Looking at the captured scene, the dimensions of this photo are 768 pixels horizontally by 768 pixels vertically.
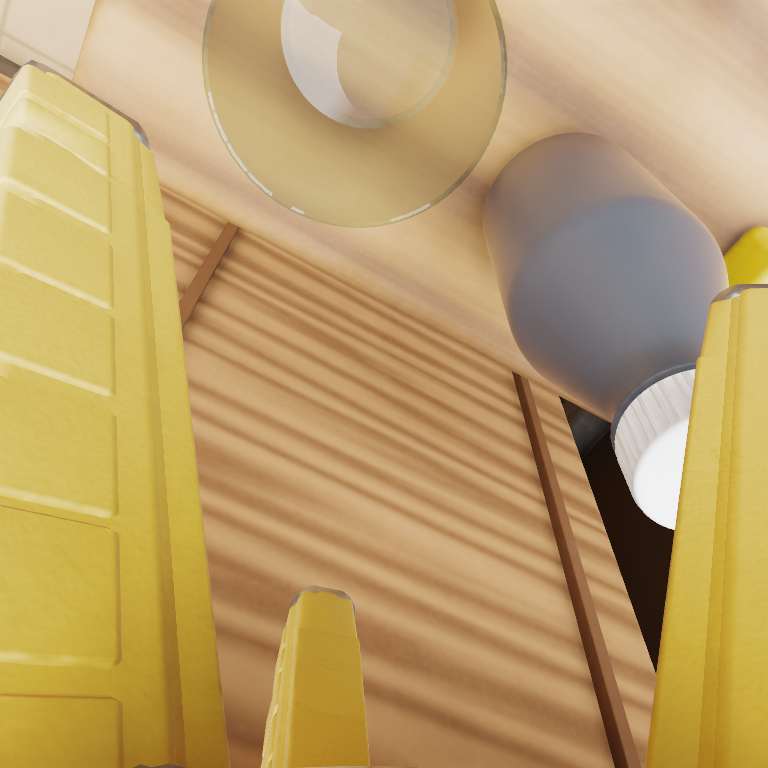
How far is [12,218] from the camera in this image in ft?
0.228

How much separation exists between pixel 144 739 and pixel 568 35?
0.271 metres

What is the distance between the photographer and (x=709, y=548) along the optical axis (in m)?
0.077

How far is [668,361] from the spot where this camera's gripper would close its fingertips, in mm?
70

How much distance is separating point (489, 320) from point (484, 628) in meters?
0.388

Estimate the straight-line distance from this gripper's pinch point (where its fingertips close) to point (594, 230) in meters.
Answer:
0.094

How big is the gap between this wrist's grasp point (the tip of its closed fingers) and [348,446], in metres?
0.581

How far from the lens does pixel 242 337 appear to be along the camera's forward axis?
0.762 m

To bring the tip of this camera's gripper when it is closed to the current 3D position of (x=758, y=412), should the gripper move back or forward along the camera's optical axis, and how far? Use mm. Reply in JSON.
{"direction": "back", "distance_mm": 44}

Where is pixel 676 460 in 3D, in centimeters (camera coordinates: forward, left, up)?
(14.5, -6.2, -1.6)

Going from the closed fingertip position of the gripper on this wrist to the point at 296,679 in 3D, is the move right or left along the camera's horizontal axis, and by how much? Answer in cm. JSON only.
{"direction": "left", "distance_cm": 1.8}

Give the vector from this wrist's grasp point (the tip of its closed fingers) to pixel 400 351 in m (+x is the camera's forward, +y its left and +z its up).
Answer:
(0.802, -0.021, 0.045)

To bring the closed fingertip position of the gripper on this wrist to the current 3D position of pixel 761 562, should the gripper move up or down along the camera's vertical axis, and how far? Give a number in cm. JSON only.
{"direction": "down", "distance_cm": 1.8}

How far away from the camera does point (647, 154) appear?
27.6 centimetres

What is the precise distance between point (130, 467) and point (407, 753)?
48.8 centimetres

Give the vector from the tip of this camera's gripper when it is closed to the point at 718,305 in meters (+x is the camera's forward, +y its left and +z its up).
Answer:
(-0.018, -0.056, 0.014)

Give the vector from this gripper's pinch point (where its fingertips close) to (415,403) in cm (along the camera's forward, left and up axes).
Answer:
(71.6, -3.8, -2.4)

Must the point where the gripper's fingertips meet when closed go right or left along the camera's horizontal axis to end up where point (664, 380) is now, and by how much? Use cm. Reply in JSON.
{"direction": "right", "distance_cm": 6.1}

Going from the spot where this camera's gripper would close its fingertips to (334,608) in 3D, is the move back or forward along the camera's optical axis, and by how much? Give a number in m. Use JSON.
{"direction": "forward", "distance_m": 0.021}

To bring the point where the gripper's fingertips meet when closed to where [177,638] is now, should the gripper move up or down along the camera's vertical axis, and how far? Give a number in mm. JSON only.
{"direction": "down", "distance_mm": 20}
